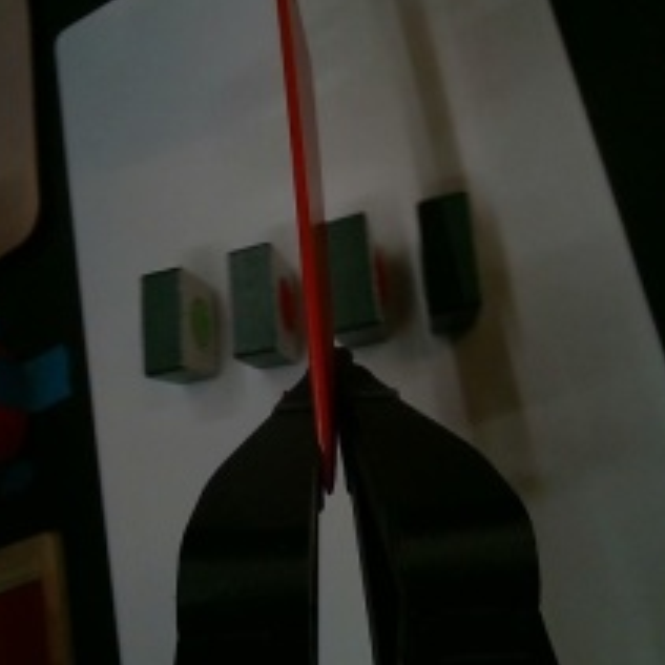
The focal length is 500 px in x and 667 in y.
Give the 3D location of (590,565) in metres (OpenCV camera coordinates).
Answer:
(0.102, 0.069, 0.199)

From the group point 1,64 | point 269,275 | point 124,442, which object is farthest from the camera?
point 1,64

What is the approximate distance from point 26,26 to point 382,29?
0.758 feet

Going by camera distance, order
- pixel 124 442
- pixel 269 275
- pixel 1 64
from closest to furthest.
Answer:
pixel 269 275 → pixel 124 442 → pixel 1 64

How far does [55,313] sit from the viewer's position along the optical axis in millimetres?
272

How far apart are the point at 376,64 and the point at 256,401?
13.5 centimetres

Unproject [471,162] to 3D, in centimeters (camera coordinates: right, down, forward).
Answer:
(6.2, -5.7, 22.3)

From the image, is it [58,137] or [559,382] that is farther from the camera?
[58,137]

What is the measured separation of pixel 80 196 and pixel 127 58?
66 millimetres

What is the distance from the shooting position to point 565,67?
0.216 meters

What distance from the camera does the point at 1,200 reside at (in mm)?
290

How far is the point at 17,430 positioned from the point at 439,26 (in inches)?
10.46

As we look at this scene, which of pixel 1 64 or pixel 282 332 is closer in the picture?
pixel 282 332

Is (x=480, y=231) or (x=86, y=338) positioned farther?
(x=86, y=338)

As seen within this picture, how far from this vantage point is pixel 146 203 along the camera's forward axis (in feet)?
0.862

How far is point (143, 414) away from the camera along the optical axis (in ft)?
0.826

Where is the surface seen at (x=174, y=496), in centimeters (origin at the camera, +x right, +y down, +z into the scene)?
(-7.9, 6.1, 24.4)

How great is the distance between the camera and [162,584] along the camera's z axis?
24.1cm

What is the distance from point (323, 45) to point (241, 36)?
1.83 inches

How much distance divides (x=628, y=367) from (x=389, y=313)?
0.097m

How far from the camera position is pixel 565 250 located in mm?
210

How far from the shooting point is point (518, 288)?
214mm

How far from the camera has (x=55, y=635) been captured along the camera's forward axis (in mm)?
242
